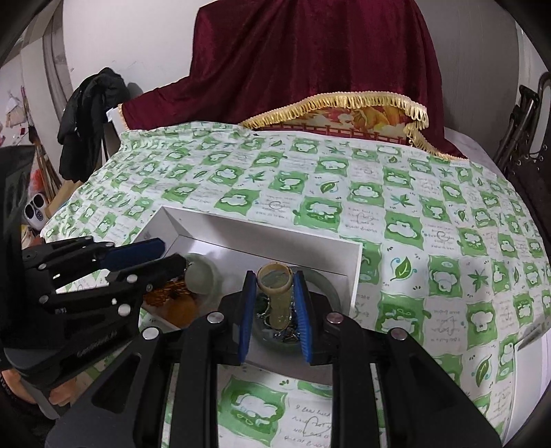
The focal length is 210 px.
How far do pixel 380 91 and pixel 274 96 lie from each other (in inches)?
7.42

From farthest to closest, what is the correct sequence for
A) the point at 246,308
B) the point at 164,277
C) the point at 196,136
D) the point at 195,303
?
the point at 196,136 → the point at 195,303 → the point at 164,277 → the point at 246,308

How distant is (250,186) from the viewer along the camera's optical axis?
26.3cm

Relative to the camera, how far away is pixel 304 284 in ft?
0.345

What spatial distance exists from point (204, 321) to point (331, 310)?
0.054 m

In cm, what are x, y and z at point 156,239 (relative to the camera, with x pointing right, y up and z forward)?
(-10.1, -1.2, 16.2)

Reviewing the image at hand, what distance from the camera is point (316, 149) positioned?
30.5cm

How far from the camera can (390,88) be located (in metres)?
0.247

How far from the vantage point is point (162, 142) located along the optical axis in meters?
0.422

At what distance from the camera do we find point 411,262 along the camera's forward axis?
163 millimetres

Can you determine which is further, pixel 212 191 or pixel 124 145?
pixel 124 145

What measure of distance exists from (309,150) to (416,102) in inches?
7.35

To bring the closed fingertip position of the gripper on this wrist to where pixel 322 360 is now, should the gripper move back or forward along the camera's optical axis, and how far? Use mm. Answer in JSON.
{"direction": "back", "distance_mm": 65}

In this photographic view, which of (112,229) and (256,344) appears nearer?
(256,344)

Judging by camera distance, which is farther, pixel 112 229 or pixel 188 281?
pixel 112 229

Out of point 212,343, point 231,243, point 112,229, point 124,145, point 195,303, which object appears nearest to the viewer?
point 212,343

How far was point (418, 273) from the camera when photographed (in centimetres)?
15.4

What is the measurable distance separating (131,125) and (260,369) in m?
0.616

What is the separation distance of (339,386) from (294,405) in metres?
0.095

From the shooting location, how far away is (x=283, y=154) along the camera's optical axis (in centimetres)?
30.6

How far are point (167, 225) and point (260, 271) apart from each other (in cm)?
12.6

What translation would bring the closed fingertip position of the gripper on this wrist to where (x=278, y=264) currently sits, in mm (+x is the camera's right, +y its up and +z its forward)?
(2, 11, 8)

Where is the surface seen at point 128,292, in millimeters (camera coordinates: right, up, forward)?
(-80, -37, 93)

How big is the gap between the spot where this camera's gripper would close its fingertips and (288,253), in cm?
4.5

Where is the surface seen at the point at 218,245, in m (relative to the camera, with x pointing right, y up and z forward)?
(-0.055, -0.020, 0.203)

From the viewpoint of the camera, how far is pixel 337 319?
0.074 metres

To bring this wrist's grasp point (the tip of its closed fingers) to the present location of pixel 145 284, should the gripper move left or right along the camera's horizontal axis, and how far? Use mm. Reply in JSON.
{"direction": "left", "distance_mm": 78}
